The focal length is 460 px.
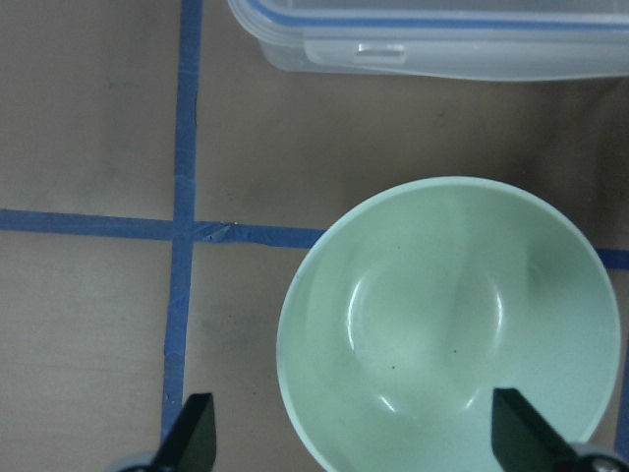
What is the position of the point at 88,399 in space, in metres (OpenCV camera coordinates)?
(-0.116, 0.083, 0.232)

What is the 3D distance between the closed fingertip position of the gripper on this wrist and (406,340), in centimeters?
7.8

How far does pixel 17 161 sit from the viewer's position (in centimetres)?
22.2

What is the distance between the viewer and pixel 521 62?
16.1 centimetres

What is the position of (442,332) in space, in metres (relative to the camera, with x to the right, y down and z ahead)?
(0.063, 0.049, 0.230)

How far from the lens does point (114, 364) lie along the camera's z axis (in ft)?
0.759

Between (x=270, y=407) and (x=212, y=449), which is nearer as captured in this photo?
(x=212, y=449)

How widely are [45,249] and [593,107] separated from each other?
0.925 feet

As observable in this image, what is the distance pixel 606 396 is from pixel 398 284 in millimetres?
97

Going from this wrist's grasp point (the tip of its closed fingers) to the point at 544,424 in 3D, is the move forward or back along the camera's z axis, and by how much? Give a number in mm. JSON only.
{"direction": "back", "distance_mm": 40}

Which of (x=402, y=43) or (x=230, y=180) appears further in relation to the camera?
(x=230, y=180)

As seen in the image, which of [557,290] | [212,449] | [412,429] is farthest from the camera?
[412,429]

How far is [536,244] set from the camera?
0.632 ft

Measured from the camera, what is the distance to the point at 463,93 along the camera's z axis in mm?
226

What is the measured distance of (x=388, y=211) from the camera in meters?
0.193

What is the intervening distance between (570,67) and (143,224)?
0.196 metres

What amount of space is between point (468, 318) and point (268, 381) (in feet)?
0.348

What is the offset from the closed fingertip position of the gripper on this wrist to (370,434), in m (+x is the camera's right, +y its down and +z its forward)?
(0.013, 0.033, 0.049)

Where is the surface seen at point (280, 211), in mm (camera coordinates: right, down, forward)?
(-18, -12, 228)

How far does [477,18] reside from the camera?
14.8 cm

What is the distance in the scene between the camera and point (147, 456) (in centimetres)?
23.4

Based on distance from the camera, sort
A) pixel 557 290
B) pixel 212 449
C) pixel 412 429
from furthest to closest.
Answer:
pixel 412 429 → pixel 557 290 → pixel 212 449

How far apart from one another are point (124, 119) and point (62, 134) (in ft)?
0.101

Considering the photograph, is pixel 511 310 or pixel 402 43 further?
pixel 511 310

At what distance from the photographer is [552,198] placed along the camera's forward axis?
0.232 metres

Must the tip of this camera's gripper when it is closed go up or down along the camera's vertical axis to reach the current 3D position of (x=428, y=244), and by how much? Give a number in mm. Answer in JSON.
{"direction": "up", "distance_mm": 54}

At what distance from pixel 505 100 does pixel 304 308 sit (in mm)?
143
